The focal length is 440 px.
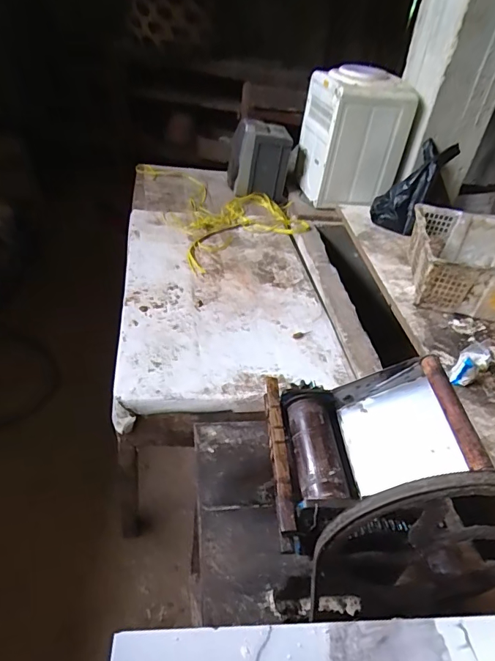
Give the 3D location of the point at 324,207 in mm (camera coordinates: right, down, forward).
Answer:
(294, -469, 1670)

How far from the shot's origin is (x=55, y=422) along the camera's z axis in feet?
4.81

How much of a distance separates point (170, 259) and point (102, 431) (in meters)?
0.62

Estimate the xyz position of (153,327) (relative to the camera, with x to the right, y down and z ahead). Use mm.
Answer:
(-232, -8, 1085)

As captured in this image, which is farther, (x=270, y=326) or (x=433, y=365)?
(x=270, y=326)

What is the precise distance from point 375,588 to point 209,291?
841 millimetres

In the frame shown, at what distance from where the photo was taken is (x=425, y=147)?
1.57m

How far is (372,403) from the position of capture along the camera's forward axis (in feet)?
2.00

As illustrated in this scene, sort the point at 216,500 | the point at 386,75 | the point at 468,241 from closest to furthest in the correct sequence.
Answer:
the point at 216,500 < the point at 468,241 < the point at 386,75

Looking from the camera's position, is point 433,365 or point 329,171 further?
point 329,171

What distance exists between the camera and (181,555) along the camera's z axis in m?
1.26

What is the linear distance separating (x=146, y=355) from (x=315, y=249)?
721 mm

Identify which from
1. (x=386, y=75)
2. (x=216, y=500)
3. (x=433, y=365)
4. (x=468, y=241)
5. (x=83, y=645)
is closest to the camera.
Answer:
(x=433, y=365)

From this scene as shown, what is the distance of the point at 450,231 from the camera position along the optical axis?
137.4 centimetres

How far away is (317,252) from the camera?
144.3cm

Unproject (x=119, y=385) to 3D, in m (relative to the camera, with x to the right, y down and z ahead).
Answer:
(-0.266, 0.115, 0.915)

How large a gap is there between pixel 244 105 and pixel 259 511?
2.48 metres

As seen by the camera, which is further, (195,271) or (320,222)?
(320,222)

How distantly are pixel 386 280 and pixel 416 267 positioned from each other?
93 millimetres

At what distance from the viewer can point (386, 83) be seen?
150.2 cm

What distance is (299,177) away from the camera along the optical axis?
1.84 metres

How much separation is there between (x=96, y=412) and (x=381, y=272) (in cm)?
103.3

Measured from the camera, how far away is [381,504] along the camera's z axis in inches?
15.96
